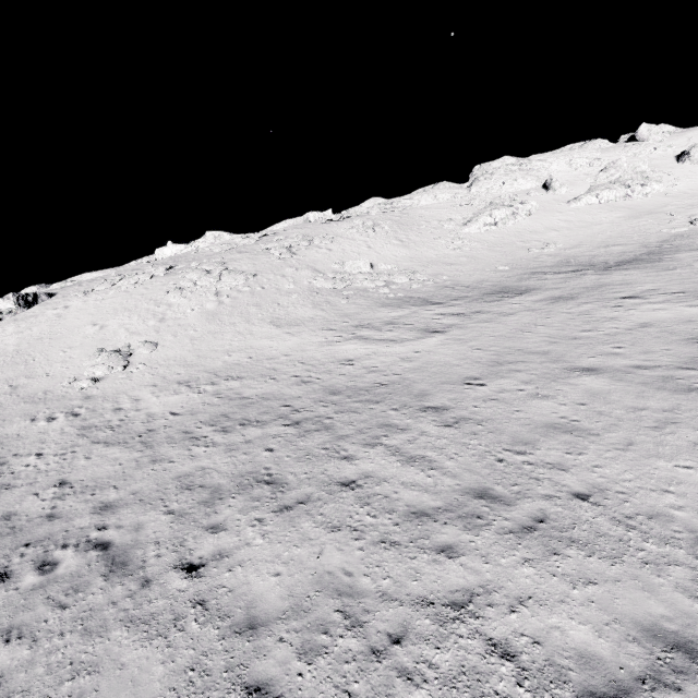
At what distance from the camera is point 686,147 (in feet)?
170

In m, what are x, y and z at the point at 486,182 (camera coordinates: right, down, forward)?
(22.93, -27.64, 58.00)

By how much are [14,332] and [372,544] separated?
36400 mm

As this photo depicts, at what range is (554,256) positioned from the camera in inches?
1358

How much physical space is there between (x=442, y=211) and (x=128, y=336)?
144 ft

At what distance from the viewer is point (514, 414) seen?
11.7 metres

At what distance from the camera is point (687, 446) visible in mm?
9422

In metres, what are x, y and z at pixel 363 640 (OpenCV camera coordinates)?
(0.26, 5.09, 6.09)

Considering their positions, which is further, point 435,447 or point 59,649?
point 435,447

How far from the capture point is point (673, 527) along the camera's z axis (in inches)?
291

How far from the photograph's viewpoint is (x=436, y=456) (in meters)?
10.4

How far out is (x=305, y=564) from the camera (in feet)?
25.1

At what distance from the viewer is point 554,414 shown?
451 inches

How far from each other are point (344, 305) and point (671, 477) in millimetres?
21563

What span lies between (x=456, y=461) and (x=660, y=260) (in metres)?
29.3

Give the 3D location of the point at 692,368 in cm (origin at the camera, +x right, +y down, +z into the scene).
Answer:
(1264, 70, 1286)

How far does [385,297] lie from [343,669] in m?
24.8

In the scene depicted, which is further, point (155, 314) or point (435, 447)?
point (155, 314)

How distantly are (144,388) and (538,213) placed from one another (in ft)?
163

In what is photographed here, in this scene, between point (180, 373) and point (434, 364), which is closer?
point (434, 364)

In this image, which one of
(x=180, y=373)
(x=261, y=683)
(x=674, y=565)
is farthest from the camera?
(x=180, y=373)

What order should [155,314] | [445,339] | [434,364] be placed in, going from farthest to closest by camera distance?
[155,314] → [445,339] → [434,364]

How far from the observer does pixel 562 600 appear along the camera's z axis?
632cm
